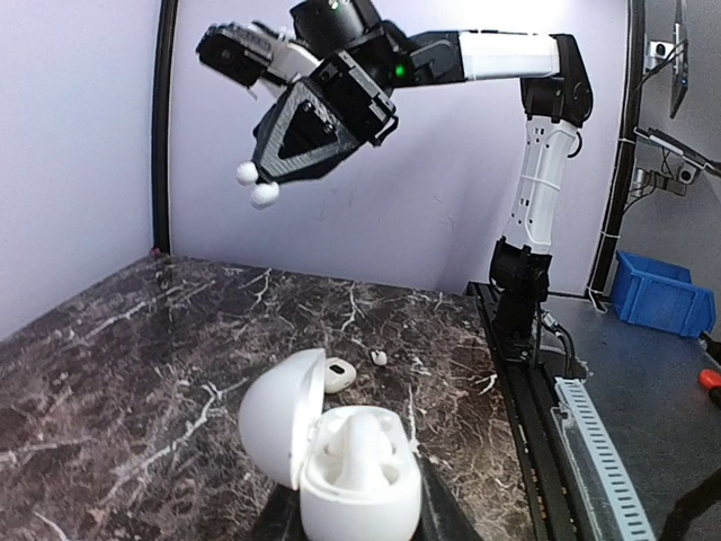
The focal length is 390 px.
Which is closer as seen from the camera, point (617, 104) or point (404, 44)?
point (404, 44)

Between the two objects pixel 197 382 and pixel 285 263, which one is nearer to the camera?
pixel 197 382

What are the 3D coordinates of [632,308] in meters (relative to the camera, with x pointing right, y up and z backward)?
(0.564, -0.073, -0.631)

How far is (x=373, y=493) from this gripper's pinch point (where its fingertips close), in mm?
35

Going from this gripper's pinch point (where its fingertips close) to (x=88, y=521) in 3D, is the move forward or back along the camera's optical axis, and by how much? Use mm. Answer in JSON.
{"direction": "forward", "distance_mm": 125}

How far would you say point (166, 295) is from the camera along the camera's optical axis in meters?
0.616

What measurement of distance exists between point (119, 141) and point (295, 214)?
0.417 meters

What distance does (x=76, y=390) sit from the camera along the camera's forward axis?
0.359m

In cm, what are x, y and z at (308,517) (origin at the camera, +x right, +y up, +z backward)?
(-0.8, -4.6, -6.3)

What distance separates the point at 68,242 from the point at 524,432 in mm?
778

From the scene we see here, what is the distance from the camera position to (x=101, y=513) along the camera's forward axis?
22.8cm

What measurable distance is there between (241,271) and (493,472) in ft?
1.940

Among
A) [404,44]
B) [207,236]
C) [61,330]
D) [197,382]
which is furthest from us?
[207,236]

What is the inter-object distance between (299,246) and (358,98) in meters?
0.600

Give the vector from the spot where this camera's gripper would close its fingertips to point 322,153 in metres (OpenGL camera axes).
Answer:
(-0.022, 0.133, -0.159)

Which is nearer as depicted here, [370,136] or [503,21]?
[370,136]

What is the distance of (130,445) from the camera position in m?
0.307

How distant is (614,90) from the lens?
60.5 cm

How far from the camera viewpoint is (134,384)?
391 millimetres

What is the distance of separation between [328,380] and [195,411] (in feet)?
0.496

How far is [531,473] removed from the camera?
0.074m

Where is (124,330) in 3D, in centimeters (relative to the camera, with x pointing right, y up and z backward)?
(-33.2, -8.6, -49.6)

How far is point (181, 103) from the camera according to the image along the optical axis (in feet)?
2.529

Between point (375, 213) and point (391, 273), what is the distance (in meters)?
0.132

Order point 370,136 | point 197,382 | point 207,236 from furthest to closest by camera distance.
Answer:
point 207,236 > point 197,382 > point 370,136

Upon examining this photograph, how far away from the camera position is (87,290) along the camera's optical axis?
1.948 ft

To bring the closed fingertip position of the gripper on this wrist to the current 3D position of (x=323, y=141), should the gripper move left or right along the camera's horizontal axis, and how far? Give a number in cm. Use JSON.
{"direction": "left", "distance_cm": 2.2}
